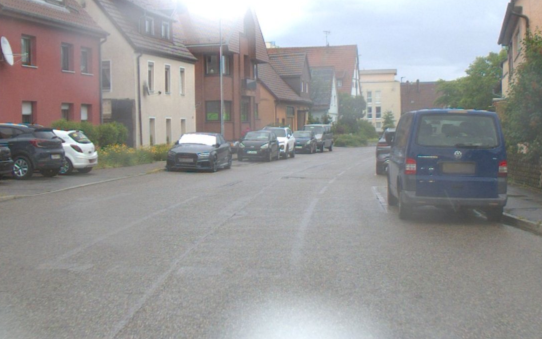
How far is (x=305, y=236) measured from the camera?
12259mm

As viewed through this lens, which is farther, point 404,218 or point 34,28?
point 34,28

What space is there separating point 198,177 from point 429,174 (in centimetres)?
1424

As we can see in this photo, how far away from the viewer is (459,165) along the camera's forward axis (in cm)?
1399

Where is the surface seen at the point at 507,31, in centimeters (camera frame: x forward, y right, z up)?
(3510, 1032, 570)

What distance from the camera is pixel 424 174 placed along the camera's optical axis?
14.1m

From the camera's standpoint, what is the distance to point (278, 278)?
28.7 ft

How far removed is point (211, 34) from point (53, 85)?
78.8ft

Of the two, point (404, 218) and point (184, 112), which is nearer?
point (404, 218)

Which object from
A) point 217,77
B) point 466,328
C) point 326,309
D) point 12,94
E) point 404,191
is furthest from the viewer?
point 217,77

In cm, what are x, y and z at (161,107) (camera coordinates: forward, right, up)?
(4312, -586, 313)

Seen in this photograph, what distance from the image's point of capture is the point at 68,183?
75.5 feet

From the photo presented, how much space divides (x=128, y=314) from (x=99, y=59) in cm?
3027

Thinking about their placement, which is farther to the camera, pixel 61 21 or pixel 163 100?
pixel 163 100

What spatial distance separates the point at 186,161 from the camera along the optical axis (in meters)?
29.4

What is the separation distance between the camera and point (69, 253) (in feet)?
33.5

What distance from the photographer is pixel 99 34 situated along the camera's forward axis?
3500cm

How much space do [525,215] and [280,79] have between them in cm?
6435

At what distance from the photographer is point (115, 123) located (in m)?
40.0

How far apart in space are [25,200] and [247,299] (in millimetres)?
10840

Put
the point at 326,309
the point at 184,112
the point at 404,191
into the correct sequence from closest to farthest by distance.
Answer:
the point at 326,309
the point at 404,191
the point at 184,112

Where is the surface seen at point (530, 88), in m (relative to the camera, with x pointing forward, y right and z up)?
(19.71, 6.32, 1.88)

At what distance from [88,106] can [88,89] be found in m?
0.70
